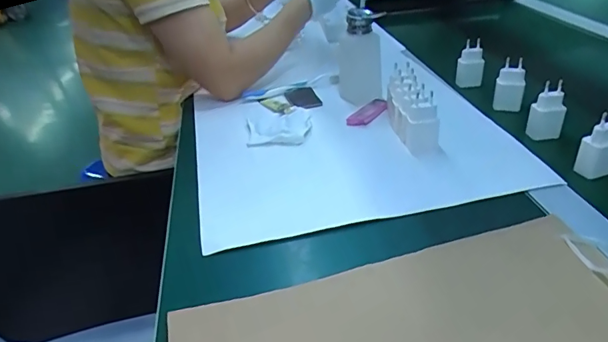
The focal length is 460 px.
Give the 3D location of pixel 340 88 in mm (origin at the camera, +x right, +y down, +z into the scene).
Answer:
(62, -141, 786)

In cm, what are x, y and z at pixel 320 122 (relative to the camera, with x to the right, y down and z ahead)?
(2.4, -7.2, 68.4)

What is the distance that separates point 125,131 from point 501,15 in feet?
3.68

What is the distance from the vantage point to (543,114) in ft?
2.08

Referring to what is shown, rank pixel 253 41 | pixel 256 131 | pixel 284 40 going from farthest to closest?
pixel 284 40
pixel 253 41
pixel 256 131

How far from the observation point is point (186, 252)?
0.47 m

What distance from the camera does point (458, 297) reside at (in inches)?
23.99

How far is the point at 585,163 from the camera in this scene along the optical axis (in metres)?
0.55

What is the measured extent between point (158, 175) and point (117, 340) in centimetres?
34.9

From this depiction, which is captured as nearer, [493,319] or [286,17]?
[493,319]

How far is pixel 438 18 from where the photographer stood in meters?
1.40

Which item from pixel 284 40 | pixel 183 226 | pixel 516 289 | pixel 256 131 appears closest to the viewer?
pixel 183 226

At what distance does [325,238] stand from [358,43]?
37.4 cm

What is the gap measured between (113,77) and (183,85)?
11.6 cm

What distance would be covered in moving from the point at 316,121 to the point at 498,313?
14.48 inches

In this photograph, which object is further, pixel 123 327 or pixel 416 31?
pixel 416 31

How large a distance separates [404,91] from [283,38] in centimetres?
34.6

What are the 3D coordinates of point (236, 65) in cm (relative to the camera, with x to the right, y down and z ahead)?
(-12.1, -18.9, 82.6)

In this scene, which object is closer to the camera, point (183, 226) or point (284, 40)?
point (183, 226)

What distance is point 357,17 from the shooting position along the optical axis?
690 millimetres

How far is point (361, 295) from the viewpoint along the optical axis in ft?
1.31

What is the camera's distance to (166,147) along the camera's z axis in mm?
816

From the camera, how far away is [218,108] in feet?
2.56
